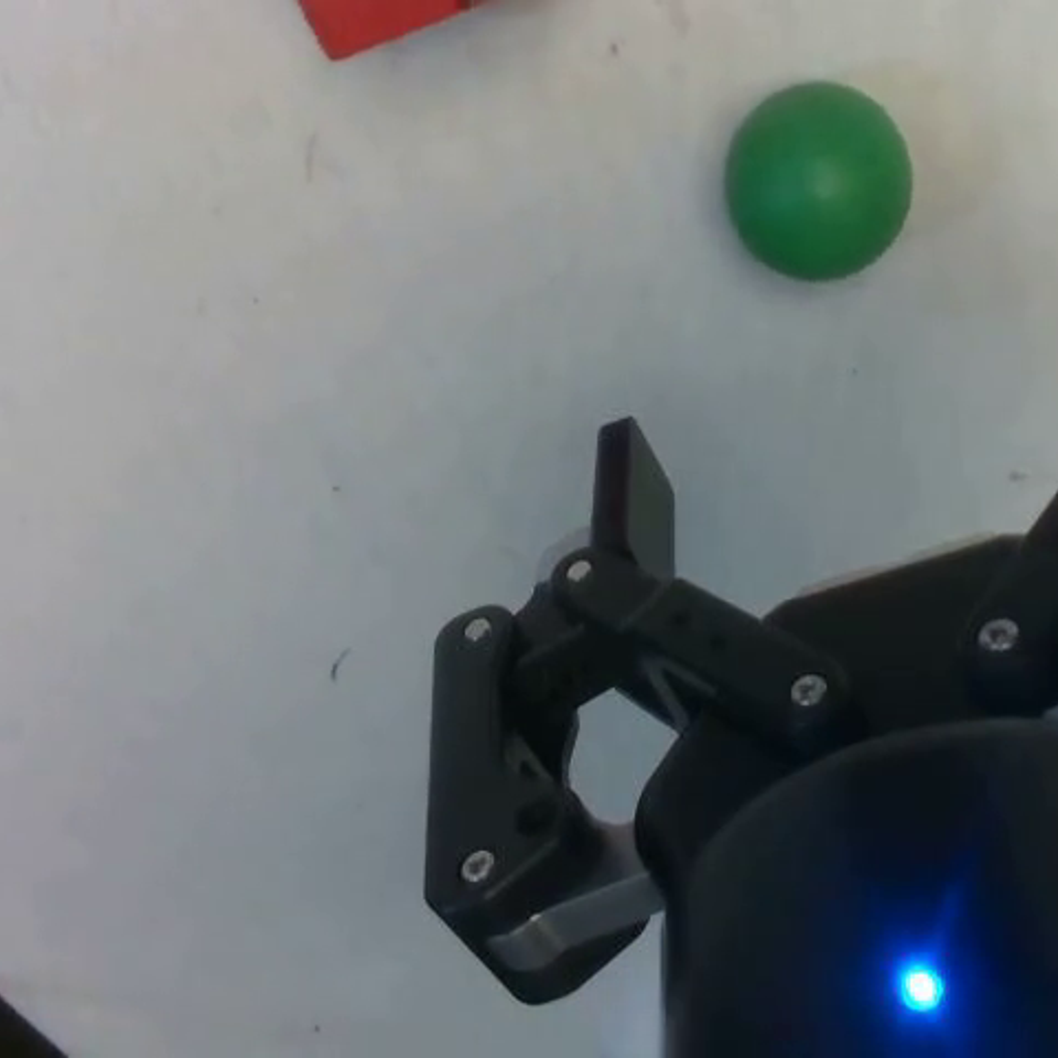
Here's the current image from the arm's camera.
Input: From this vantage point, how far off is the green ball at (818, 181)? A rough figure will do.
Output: Close to 0.30 meters.
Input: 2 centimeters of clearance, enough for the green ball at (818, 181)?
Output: no
